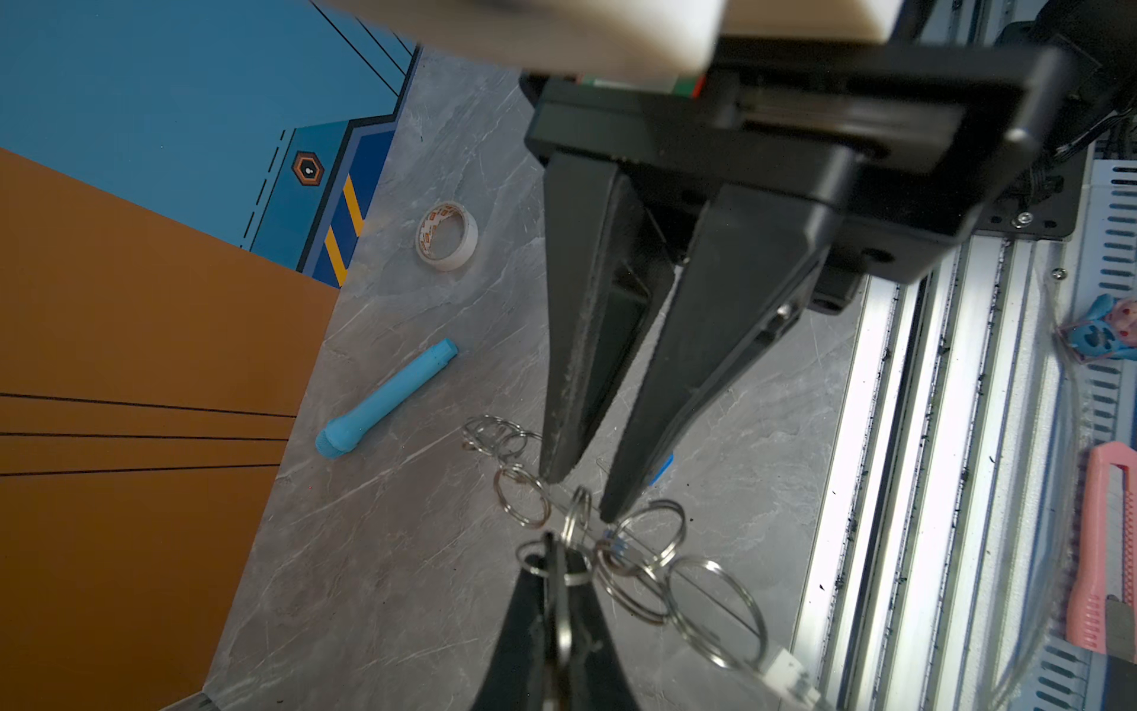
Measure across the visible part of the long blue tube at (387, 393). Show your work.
Actual size ≈ 23.2 cm
Endpoints: (321, 453), (448, 339)
Apparent size = sqrt((448 - 321)^2 + (453 - 339)^2) = 171 px
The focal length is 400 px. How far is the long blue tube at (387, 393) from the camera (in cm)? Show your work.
Depth = focal length * actual size / apparent size = 400 * 23.2 / 171 = 54.3 cm
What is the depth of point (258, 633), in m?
0.580
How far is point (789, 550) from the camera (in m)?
0.370
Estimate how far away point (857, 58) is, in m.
0.067
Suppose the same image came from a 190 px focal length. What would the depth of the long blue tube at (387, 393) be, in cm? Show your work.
Depth = focal length * actual size / apparent size = 190 * 23.2 / 171 = 25.8 cm
